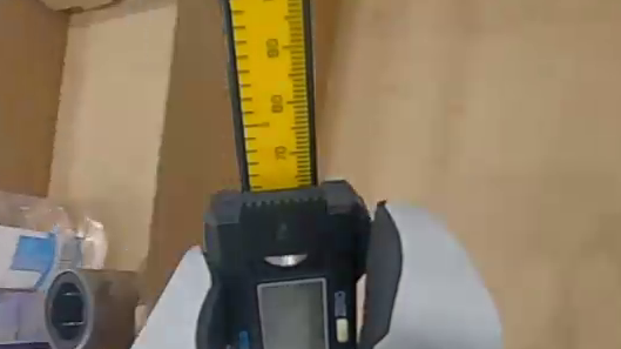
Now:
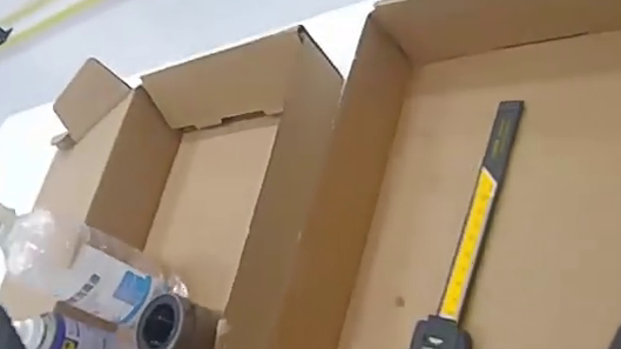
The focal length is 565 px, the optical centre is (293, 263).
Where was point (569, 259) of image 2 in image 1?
[573, 213]
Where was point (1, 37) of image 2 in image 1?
out of view
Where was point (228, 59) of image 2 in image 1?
out of view
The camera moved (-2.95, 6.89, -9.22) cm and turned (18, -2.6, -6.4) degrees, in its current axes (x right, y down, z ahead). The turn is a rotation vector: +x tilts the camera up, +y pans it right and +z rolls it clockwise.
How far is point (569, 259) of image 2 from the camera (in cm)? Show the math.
In image 1: (573, 213)
Lens distortion: small
Without the rotation = (573, 213) rotated by (-18, 2.6, 6.4) degrees = (609, 429)
Shift in y = 429 - 259 = 170 px
Pixels from centre = 429 - 263 = 166 px
Depth = (focal length * move down - pixels from centre * move ahead) / shift = (565 * 6.89 - 166 * (-9.22)) / 170 = (3892.85 - (-1530.52)) / 170 = 5423.37 / 170 = 31.9 cm
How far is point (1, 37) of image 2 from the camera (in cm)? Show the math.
In image 1: out of view, so can't triangulate
Depth ~ 402.8 cm
